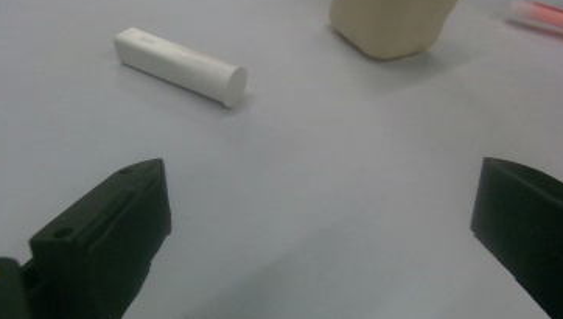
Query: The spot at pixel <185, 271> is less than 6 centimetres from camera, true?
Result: no
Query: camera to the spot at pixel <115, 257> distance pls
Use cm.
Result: 6.7 centimetres
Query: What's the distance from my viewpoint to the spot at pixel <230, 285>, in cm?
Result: 13.9 centimetres
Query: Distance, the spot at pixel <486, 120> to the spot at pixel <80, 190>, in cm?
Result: 26.2 centimetres
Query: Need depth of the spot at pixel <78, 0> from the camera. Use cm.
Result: 27.8 centimetres
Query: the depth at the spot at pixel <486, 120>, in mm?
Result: 242 millimetres
